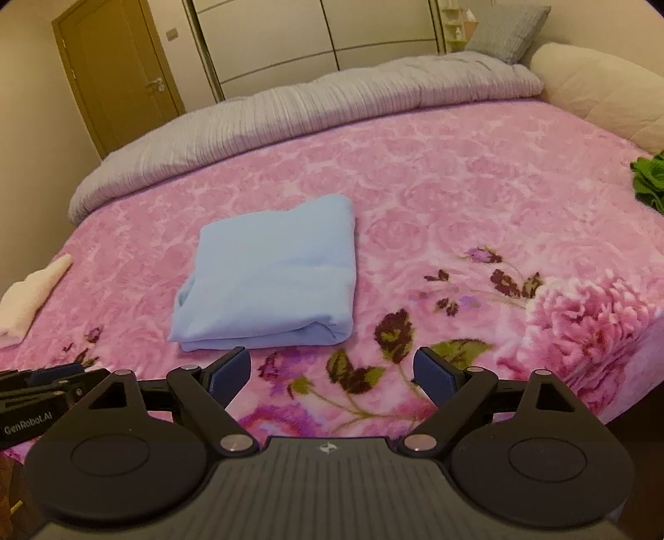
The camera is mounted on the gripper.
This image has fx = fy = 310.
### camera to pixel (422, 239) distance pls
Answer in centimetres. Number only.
40.3

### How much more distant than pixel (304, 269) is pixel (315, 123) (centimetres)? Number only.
52.0

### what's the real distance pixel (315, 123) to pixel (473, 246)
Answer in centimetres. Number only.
71.3

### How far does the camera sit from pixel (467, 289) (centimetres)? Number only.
31.8

